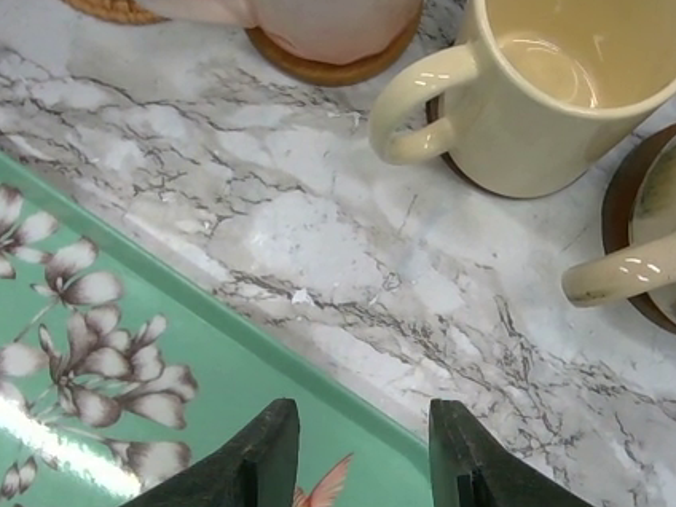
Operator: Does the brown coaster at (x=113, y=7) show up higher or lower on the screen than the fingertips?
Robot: higher
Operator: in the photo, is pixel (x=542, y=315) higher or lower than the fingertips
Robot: higher
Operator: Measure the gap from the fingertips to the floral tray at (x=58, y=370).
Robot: 19.7 cm
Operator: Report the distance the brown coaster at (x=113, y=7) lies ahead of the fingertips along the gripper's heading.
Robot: 22.7 cm
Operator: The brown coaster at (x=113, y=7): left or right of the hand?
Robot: left
